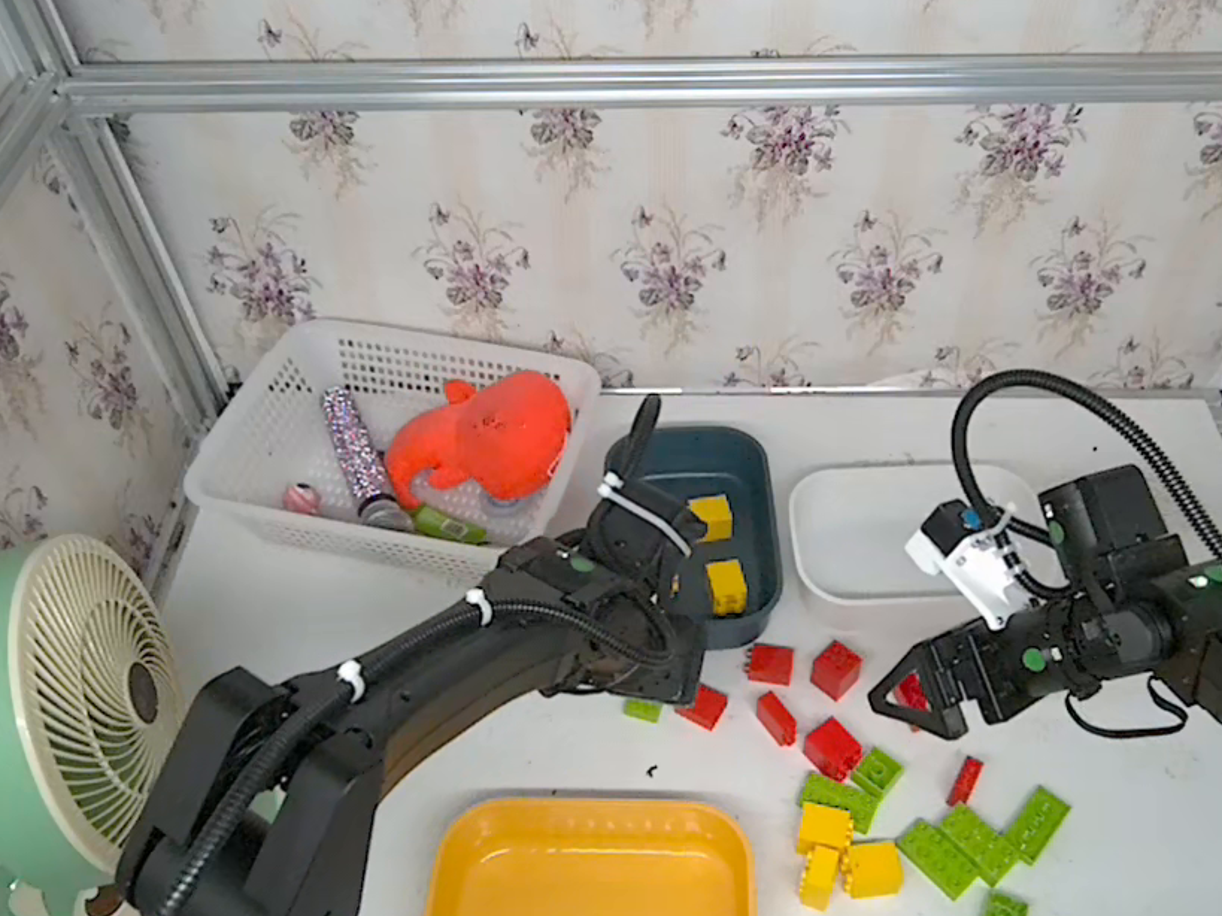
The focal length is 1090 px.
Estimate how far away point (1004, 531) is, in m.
0.74
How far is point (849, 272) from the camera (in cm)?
119.5
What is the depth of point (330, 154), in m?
1.09
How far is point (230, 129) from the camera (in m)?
1.08
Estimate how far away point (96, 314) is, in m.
1.06
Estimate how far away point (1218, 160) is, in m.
1.09
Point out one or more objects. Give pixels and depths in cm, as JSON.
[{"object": "red lego brick", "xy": [836, 667], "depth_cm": 97.6}, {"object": "red flat lego brick", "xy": [770, 712], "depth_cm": 95.8}, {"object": "red lego brick", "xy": [831, 748], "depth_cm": 93.7}, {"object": "yellow plastic tray", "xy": [615, 907], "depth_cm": 87.3}, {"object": "yellow lego brick", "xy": [869, 869], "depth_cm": 87.0}, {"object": "purple bottle in basket", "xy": [363, 458], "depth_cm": 111.2}]
